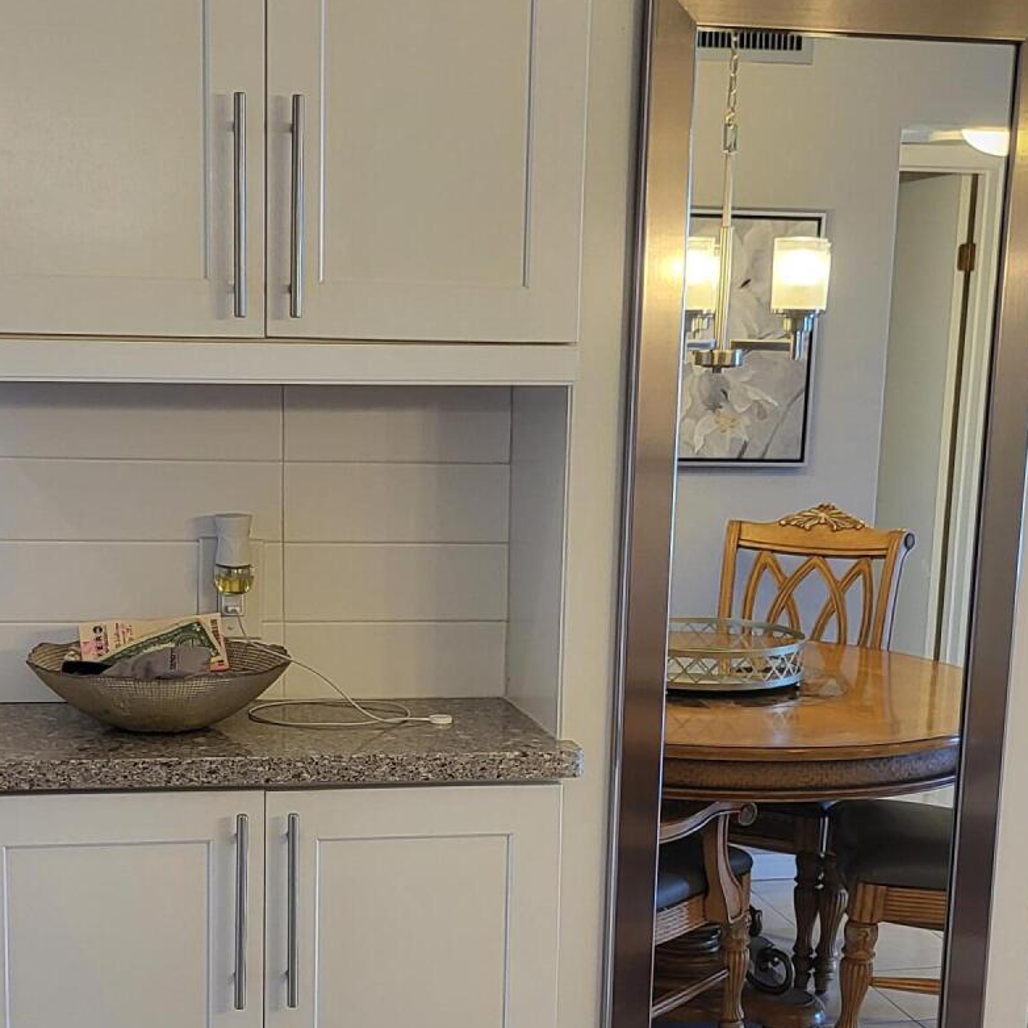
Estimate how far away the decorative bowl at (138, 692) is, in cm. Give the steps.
Edge pixels: (28, 665), (290, 660)
Real size ≈ 30.4 cm
Size in the image = √((290 - 28)² + (665 - 660)²) = 262 px
Focal length ≈ 1820 px
Distance from the camera = focal length × real size / size in the image = 1820 × 30.4 / 262 = 211.2 cm
